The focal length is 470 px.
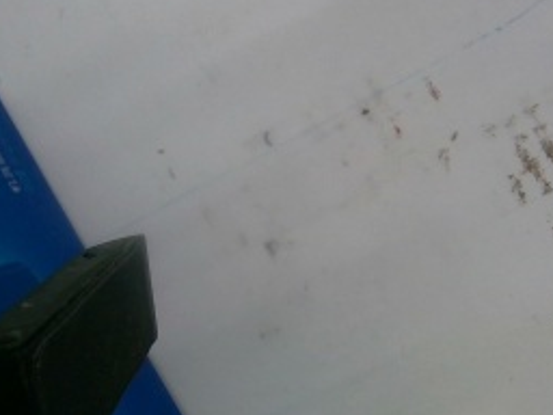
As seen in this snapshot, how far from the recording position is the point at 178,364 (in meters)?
0.231

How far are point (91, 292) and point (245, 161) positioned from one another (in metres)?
0.150

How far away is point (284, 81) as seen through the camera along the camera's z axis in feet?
0.711

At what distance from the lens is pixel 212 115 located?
0.221m

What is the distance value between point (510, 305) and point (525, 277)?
1.5cm

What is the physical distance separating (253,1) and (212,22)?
2.1cm

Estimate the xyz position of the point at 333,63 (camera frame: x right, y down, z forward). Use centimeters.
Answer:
(2.6, -6.5, 21.4)

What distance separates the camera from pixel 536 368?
0.211m

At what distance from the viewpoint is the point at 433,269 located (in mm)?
214

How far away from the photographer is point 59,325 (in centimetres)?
6.7

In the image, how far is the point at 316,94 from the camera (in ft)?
0.706

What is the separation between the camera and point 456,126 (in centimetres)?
20.9

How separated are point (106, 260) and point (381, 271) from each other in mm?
154

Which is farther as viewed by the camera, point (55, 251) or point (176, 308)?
point (176, 308)

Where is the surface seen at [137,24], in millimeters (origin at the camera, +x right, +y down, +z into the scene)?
(-63, -83, 223)

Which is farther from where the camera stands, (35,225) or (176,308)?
(176,308)

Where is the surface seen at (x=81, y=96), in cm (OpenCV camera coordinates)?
(-9.0, -5.2, 22.8)

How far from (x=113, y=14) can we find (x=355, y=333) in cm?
18.6

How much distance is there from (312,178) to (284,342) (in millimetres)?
80

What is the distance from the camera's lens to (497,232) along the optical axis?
0.209m
